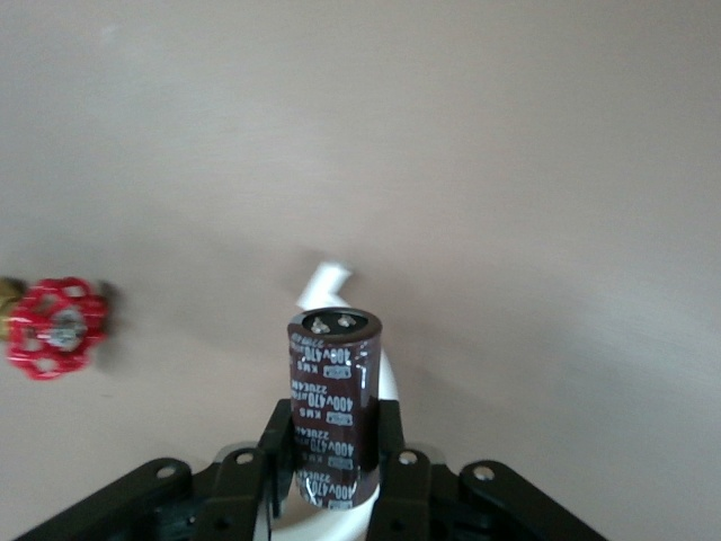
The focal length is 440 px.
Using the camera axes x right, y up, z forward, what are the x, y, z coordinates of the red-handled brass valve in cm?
-14.3, -2.2, 19.7
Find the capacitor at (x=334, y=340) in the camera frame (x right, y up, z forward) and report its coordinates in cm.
-0.9, -2.0, 13.1
